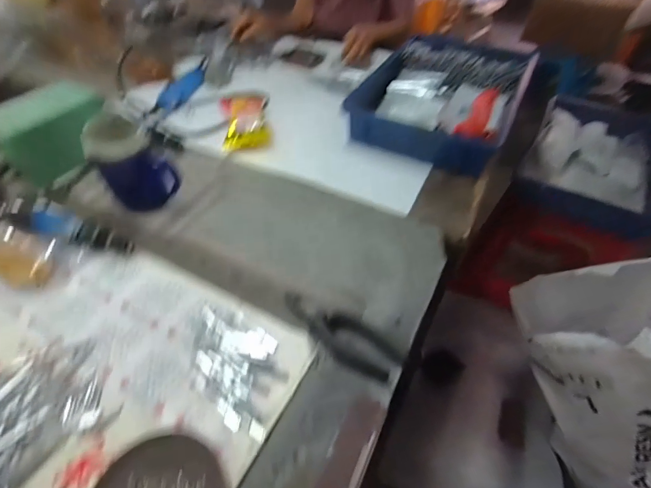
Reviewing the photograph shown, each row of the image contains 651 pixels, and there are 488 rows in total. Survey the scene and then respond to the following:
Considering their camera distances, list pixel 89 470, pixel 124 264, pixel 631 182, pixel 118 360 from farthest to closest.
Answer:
pixel 631 182, pixel 124 264, pixel 118 360, pixel 89 470

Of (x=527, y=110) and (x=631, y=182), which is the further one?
(x=527, y=110)

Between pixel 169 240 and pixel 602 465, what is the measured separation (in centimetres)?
93.4

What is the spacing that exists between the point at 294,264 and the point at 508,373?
713 millimetres

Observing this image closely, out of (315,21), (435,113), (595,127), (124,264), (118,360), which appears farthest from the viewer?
(315,21)

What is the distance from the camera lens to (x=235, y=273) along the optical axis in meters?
0.498

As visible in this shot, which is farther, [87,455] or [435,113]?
[435,113]

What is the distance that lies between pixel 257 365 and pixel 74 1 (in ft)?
4.508

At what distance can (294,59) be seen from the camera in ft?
3.371

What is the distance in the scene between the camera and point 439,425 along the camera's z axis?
910mm

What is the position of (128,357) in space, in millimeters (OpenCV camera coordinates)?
(-228, 131, 422)

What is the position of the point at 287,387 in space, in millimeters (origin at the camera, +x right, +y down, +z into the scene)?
(-41, 155, 393)

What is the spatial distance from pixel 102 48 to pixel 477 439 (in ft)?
4.549

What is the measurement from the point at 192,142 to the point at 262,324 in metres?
0.422

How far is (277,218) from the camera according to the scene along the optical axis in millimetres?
586

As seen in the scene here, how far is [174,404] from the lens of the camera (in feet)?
1.259

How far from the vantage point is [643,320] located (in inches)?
28.16

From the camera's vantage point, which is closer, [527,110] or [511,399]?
[511,399]

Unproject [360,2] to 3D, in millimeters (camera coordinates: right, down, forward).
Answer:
(114, -781, 1174)

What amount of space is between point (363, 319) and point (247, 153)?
412mm

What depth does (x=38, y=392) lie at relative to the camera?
15.22 inches

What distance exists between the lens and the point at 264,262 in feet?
1.682

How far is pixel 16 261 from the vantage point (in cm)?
47.6
